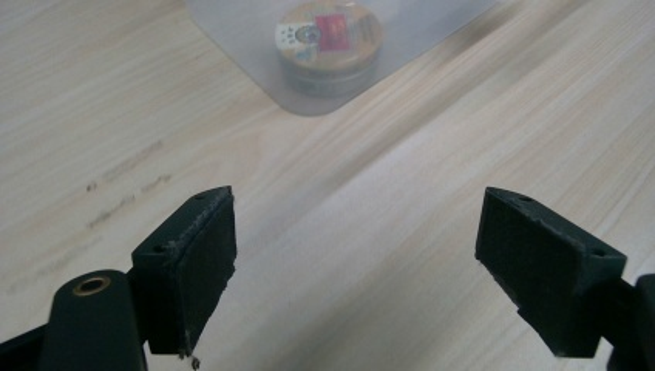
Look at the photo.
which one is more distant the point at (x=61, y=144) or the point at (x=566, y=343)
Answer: Probably the point at (x=61, y=144).
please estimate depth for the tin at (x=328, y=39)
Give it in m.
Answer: It's about 0.213m away.
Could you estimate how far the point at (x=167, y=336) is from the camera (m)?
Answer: Its depth is about 0.068m.
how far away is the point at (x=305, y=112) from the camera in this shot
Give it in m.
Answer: 0.218m or so.
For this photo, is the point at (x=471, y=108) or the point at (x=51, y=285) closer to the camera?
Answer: That's the point at (x=51, y=285).
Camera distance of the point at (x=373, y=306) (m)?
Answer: About 0.159m.
